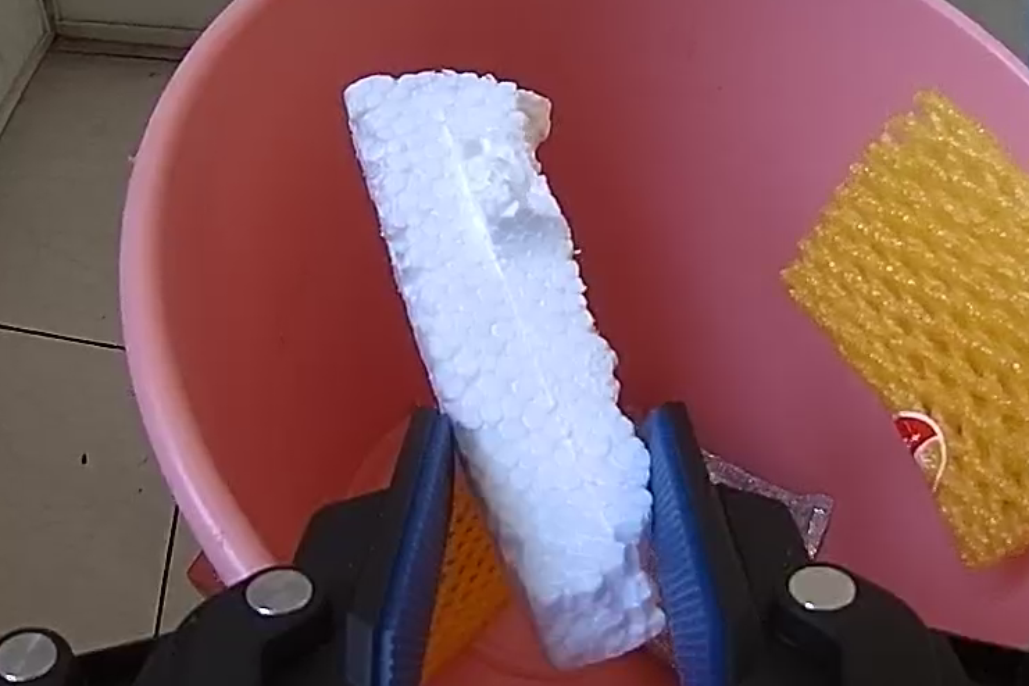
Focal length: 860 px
1. If I push the pink plastic bucket located at (718, 54) from its right side, will it move toward the centre or away from the centre of the photo?
toward the centre
2. Would panning the wrist camera slightly left bring the pink plastic bucket located at (718, 54) nearer the image centre?
no
